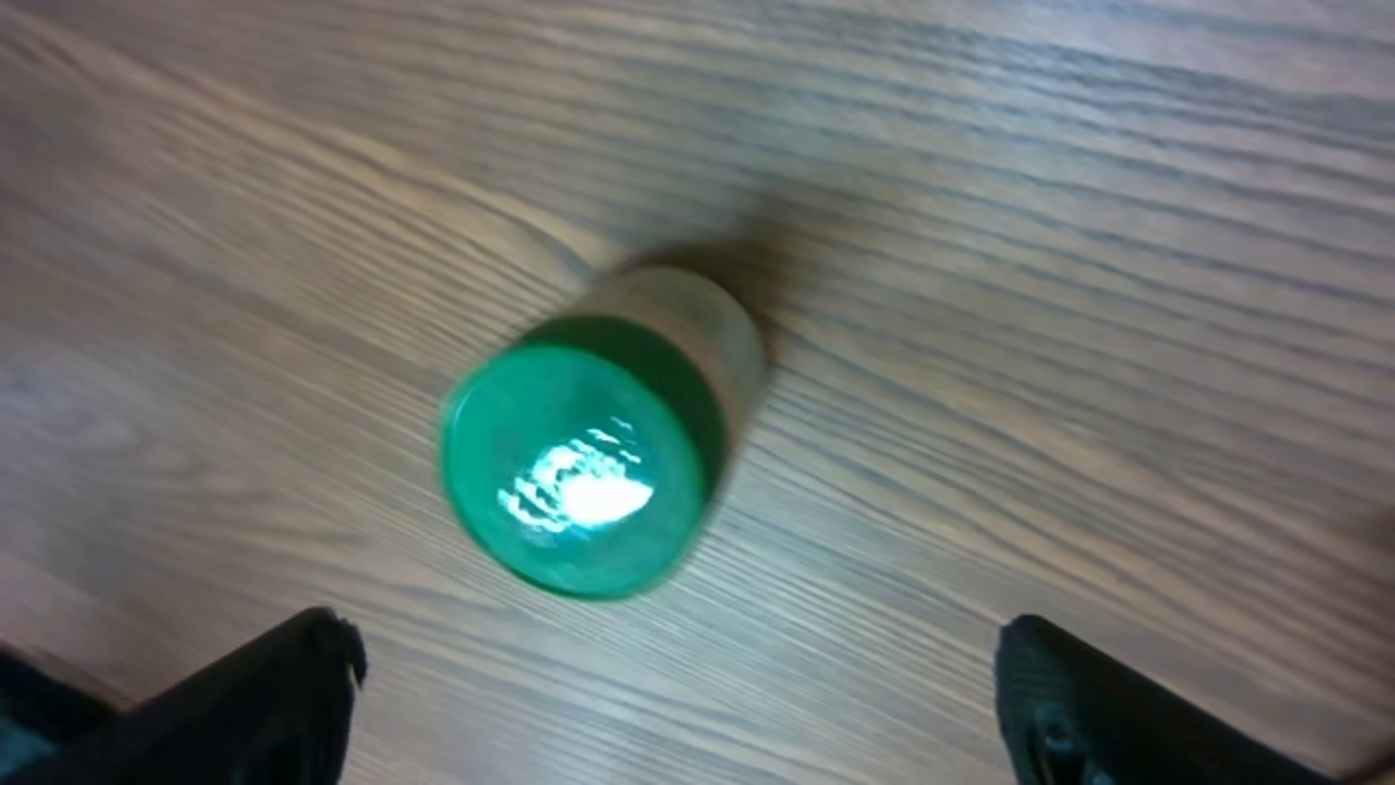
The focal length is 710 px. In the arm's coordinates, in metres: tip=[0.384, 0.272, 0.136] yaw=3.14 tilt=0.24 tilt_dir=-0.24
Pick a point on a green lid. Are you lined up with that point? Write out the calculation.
Green lid: at (583, 443)
Spot straight below the gripper: (797, 343)
Error right in the picture ≈ -0.036 m
Error up in the picture ≈ 0.002 m
Picture right, in the arm's axes = (cos(yaw), sin(yaw)) = (cos(3.14), sin(3.14)) = (-1.000, 0.002)
Picture up, in the arm's axes = (-sin(yaw), cos(yaw)) = (-0.002, -1.000)
Move = error right × picture right + error up × picture up = -0.036 × (-1.000, 0.002) + 0.002 × (-0.002, -1.000) = (0.036, -0.002) m
Goal = tip + move = (0.384, 0.272) + (0.036, -0.002) = (0.420, 0.270) m
Distance to move = √(0.036² + (-0.002)²) = 0.036 m
Lined up (within 0.02 m)? 0.036 ≥ 0.02, so no
